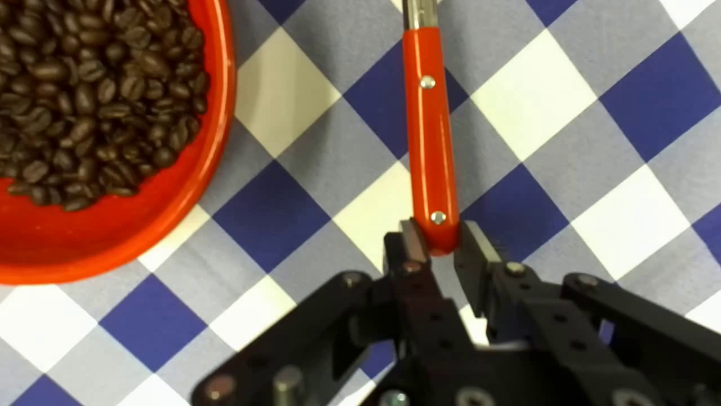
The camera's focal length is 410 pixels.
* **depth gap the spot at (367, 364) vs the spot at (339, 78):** 4 cm
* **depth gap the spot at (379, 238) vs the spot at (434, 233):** 5 cm
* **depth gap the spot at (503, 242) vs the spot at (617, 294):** 9 cm
